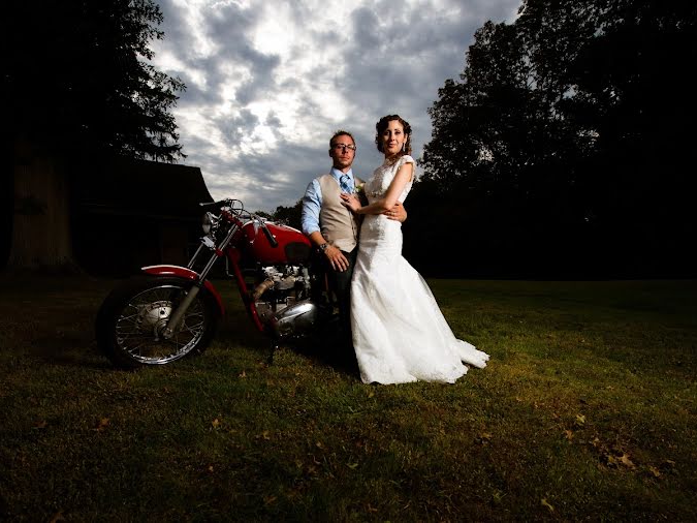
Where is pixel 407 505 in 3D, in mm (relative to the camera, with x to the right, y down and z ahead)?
(295, 1195, 1914)

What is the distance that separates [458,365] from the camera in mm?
3625

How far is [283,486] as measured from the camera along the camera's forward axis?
204 cm

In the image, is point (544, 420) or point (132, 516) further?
point (544, 420)

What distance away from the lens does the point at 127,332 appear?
383 centimetres

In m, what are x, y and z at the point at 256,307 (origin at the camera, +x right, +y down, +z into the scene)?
(-0.86, 0.44, 3.84)

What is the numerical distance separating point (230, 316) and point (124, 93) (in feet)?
32.8

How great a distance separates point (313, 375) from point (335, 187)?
1739 millimetres

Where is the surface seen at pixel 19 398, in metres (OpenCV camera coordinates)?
(-2.36, 0.99, 3.06)

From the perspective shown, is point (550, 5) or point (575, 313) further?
point (550, 5)

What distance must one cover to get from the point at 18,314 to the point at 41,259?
7.23 m

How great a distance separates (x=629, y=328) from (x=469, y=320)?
106 inches

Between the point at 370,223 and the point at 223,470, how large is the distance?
233 centimetres

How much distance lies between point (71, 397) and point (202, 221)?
1.63 m

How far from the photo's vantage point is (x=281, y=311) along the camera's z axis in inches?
149

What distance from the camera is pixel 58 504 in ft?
6.38

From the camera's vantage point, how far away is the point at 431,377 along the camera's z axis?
346 centimetres

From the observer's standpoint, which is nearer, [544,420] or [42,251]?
[544,420]

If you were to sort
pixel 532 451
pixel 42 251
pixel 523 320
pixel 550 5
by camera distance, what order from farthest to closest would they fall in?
1. pixel 550 5
2. pixel 42 251
3. pixel 523 320
4. pixel 532 451

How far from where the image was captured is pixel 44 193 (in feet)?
40.7

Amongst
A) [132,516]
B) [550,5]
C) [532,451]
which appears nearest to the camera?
[132,516]

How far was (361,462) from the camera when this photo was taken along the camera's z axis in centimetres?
227

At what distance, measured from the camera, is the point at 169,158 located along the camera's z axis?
1456 cm
